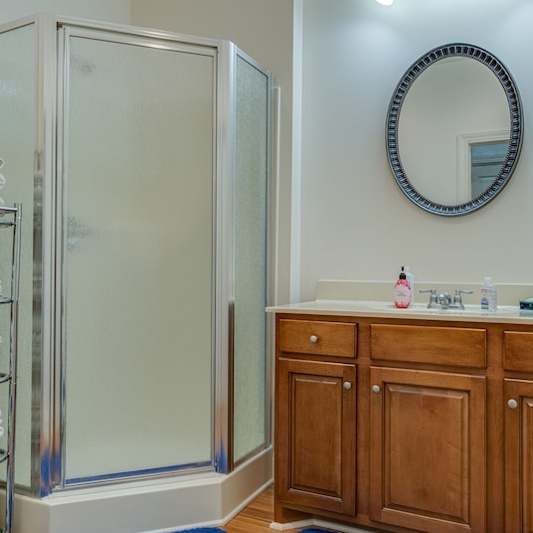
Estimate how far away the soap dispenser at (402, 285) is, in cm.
219.9
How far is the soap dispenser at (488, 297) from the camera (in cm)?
205.3
